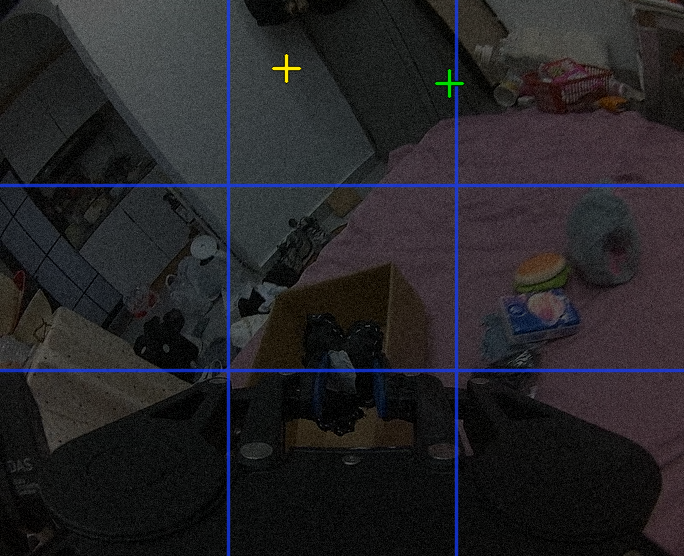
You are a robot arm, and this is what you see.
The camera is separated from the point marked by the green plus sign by 1.1 meters.
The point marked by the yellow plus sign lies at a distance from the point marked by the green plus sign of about 0.7 meters.
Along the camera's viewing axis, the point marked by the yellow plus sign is 1.2 meters out.
